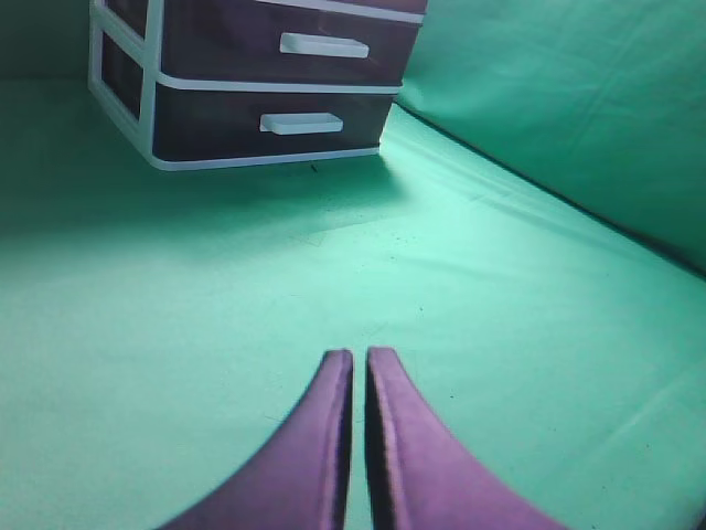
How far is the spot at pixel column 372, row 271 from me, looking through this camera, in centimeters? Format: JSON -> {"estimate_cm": 54.3}
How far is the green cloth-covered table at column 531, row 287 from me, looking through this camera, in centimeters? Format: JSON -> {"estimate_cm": 59.8}
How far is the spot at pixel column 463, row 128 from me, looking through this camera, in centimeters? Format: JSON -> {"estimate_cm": 92.4}
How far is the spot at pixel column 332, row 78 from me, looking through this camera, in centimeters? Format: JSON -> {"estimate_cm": 66.0}
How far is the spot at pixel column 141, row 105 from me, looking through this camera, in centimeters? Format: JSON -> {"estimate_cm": 59.5}
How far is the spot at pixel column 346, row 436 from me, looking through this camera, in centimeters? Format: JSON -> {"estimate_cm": 9.1}
